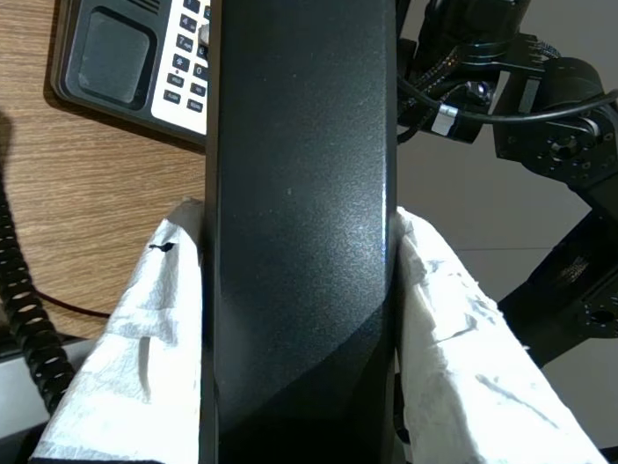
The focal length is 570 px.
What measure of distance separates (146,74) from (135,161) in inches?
3.02

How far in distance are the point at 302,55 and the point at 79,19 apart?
1.053 ft

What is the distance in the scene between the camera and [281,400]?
0.308 feet

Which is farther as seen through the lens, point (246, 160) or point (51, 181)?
point (51, 181)

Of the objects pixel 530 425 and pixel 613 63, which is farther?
pixel 613 63

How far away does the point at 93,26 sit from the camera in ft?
1.222

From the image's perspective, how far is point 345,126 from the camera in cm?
10.0

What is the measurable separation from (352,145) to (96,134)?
1.189 feet

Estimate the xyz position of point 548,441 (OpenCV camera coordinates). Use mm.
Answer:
(27, 24, 66)

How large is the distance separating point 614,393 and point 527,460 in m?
0.801

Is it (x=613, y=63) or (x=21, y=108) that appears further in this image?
(x=613, y=63)

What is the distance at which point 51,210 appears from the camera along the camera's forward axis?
394 mm

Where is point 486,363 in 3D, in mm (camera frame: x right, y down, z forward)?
(23, 17, 76)

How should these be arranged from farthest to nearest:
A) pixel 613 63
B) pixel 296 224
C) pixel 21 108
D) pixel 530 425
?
pixel 613 63, pixel 21 108, pixel 296 224, pixel 530 425

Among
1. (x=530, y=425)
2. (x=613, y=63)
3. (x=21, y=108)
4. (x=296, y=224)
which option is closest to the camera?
(x=530, y=425)

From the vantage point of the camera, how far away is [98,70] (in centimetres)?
38.0

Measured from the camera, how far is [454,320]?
0.083 m

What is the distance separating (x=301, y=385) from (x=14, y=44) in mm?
370

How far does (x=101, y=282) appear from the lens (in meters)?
0.422

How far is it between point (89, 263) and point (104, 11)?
180mm

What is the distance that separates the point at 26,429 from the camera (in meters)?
0.682

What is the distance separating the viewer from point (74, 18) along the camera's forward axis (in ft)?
1.190

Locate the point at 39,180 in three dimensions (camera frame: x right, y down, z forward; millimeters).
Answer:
(-192, -37, 387)
